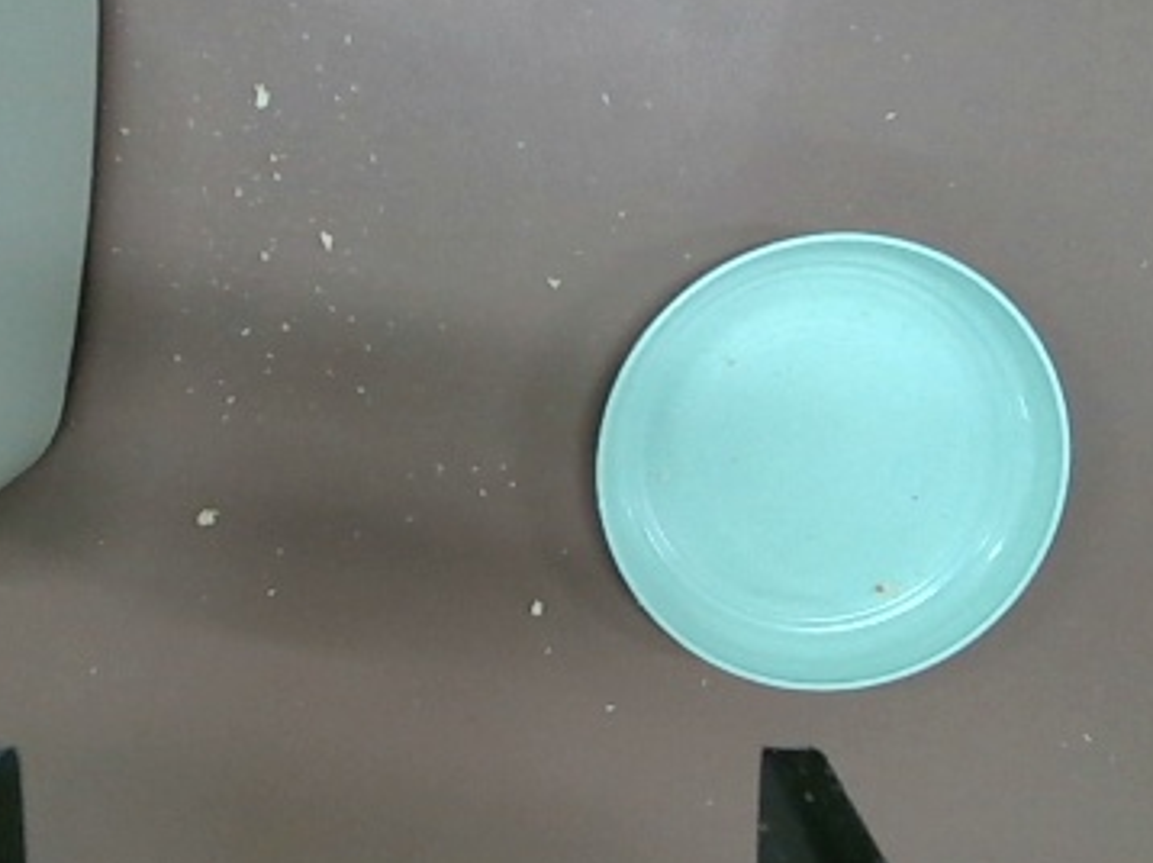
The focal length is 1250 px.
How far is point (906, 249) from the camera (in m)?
0.512
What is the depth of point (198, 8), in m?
0.516
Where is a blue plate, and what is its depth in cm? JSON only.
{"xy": [832, 433], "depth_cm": 53.7}
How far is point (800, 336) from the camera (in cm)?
53.0
